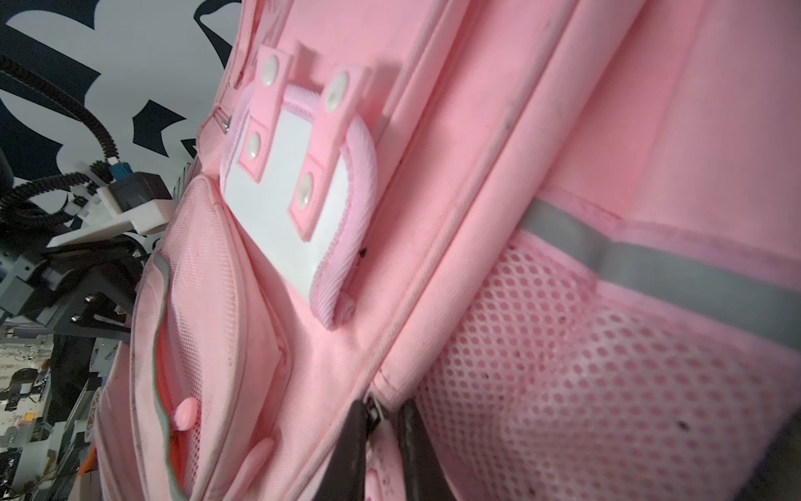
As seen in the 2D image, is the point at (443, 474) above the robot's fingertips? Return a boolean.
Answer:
false
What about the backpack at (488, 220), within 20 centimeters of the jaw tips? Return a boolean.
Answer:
true
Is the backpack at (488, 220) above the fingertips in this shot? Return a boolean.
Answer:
true
